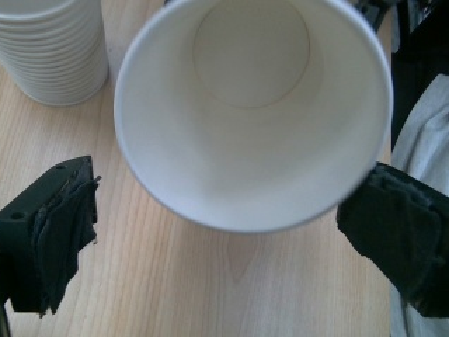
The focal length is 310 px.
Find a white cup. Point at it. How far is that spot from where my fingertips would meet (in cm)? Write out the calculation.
Where the fingertips would meet: at (213, 174), depth ~ 11.2 cm
White cup: at (253, 100), depth ~ 14.0 cm
Ahead = object depth - fingertip depth = 14.0 - 11.2 = 2.8 cm
Right of the fingertips ~ 2.1 cm
Down from the fingertips ~ -3.3 cm
Distance = sqrt(ahead**2 + right**2 + down**2) = sqrt(2.8**2 + 2.1**2 + (-3.3)**2) = 4.8 cm
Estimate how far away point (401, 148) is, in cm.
29.0
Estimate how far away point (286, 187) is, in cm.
10.8
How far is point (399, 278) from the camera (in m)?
0.077
